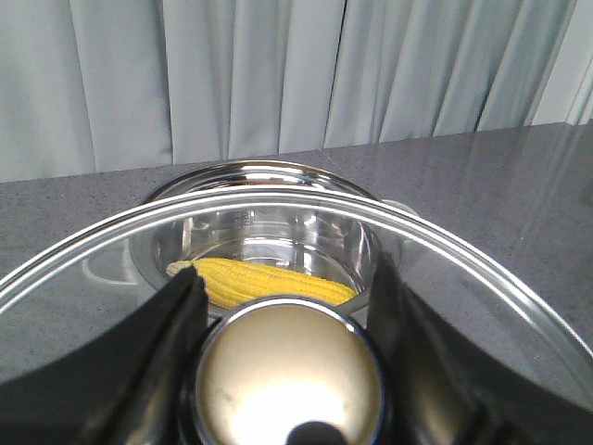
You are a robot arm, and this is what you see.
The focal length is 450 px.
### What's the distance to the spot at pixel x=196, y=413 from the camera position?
Along the camera's viewing axis, the spot at pixel x=196, y=413 is 8.6 centimetres out.

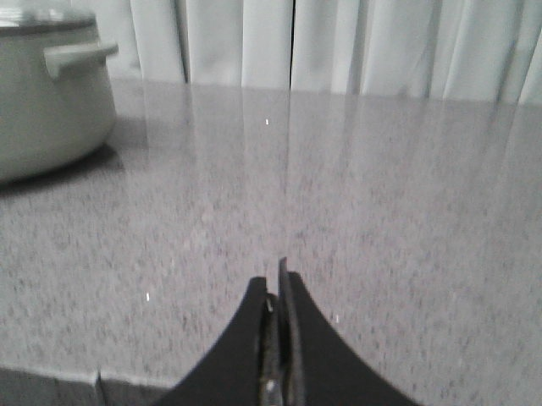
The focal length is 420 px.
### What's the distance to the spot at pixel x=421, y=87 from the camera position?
Along the camera's viewing axis, the spot at pixel x=421, y=87 is 72.5 centimetres out.

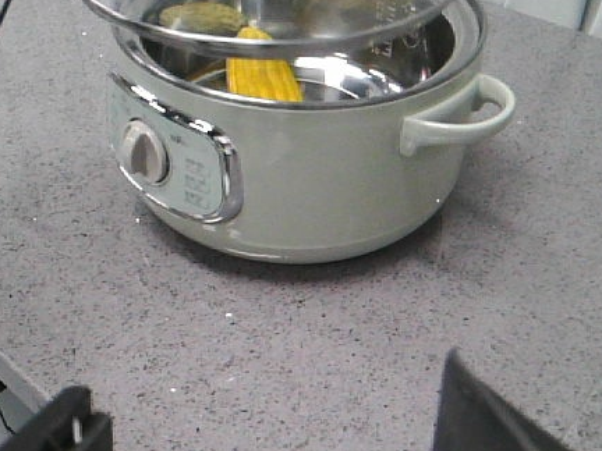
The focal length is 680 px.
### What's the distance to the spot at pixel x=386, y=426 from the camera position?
Along the camera's viewing axis, the spot at pixel x=386, y=426 is 37.5 centimetres out.

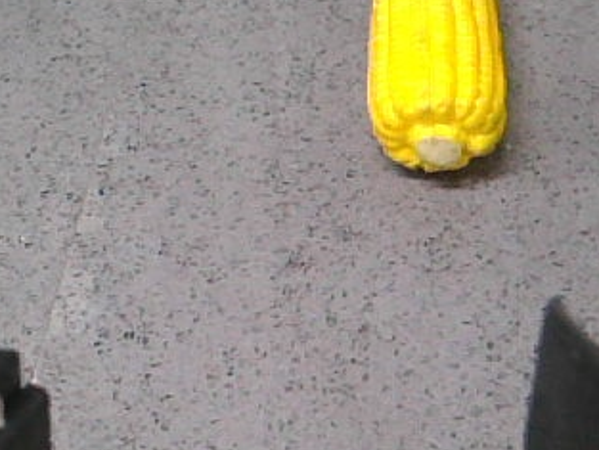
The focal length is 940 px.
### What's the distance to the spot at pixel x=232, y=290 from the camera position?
Along the camera's viewing axis, the spot at pixel x=232, y=290 is 33.6 centimetres out.

